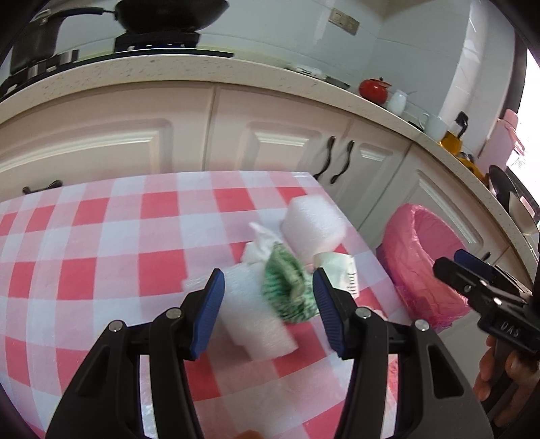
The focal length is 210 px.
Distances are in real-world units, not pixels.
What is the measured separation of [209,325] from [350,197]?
617mm

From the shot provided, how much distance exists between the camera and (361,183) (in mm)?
582

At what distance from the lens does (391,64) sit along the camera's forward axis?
0.659m

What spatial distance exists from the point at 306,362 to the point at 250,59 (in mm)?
958

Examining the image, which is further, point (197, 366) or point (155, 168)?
point (155, 168)

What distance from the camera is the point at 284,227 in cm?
28.2

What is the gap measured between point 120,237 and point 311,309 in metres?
0.234

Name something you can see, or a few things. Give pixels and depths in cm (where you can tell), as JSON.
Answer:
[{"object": "white foam sheet", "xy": [257, 324], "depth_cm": 14.5}, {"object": "checked tablecloth", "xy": [101, 236], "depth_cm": 20.2}, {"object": "green-striped wad", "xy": [287, 290]}]

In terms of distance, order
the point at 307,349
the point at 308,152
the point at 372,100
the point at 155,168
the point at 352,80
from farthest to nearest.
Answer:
the point at 352,80 → the point at 372,100 → the point at 308,152 → the point at 155,168 → the point at 307,349

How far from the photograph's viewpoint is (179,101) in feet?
0.843

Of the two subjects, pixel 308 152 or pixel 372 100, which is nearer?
pixel 308 152

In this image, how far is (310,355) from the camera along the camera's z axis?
0.179 m

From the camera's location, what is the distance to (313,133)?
39.7cm

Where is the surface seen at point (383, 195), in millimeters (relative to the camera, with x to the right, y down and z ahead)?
(404, -94, 652)

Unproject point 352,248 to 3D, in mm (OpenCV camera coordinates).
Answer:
(132, 41, 311)

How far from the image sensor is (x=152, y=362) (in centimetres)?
4.9

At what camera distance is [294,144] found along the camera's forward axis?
40.3 cm

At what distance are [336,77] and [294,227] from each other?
986 mm
